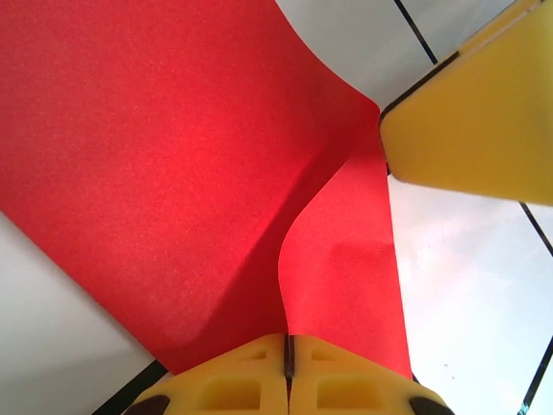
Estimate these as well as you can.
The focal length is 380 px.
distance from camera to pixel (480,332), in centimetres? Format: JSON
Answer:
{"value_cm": 13}
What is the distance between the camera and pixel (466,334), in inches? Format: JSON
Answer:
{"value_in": 5}
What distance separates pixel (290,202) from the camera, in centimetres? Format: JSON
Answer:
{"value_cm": 11}
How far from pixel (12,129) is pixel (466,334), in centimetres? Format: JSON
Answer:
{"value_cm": 14}
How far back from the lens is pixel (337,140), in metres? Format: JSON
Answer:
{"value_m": 0.12}
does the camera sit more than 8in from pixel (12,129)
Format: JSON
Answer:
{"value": false}
